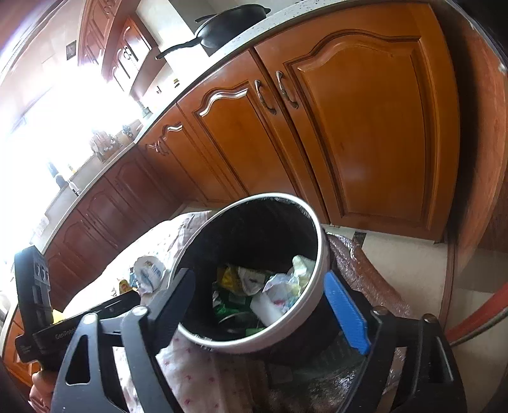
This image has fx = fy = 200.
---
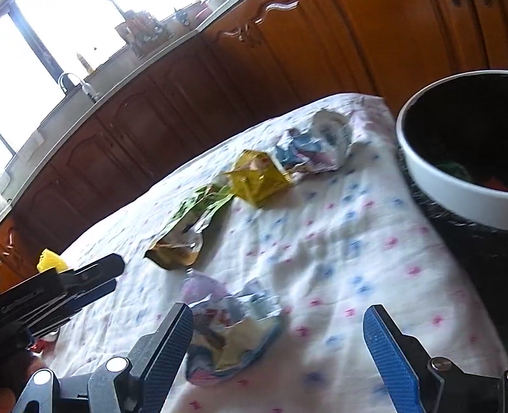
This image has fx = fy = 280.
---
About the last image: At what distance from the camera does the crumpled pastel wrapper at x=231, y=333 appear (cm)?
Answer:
15.8cm
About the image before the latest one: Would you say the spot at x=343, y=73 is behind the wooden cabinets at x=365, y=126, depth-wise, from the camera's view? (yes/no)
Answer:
No
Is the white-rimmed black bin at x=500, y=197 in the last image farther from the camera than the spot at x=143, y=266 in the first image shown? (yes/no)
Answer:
No
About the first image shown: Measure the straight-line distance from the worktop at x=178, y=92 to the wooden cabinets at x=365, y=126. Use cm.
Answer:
66.4cm
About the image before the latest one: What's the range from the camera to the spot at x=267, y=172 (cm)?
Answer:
73.6cm
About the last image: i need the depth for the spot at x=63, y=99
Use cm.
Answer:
154.3cm
